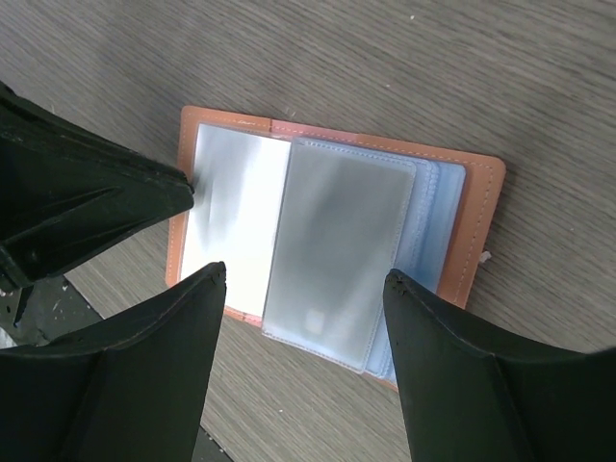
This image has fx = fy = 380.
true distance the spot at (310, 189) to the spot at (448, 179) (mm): 57
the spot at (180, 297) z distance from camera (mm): 106
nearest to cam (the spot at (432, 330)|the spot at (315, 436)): spot at (432, 330)
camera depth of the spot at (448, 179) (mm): 141
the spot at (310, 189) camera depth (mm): 166
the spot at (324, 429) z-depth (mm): 192
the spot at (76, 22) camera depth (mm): 230
